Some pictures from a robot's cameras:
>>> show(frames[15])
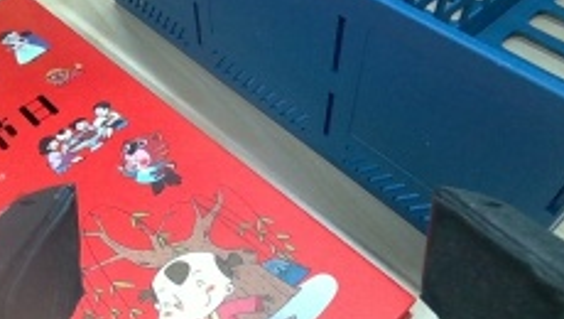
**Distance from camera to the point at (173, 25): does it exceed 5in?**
yes

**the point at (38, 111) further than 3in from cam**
yes

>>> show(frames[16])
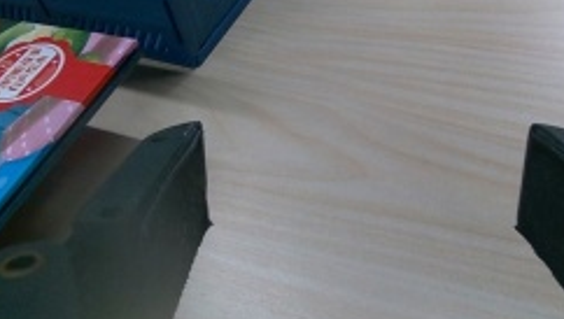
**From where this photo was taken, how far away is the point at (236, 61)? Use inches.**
9.7

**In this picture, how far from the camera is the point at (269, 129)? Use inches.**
8.5

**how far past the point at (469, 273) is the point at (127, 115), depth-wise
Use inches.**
2.8

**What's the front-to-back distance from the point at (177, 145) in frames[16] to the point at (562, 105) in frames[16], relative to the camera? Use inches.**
4.1

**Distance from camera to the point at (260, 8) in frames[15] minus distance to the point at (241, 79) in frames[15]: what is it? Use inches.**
-1.6

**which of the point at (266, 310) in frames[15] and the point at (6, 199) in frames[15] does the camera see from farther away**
point at (6, 199) in frames[15]

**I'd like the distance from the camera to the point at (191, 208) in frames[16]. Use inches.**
3.7

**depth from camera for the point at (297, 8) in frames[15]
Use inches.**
7.6

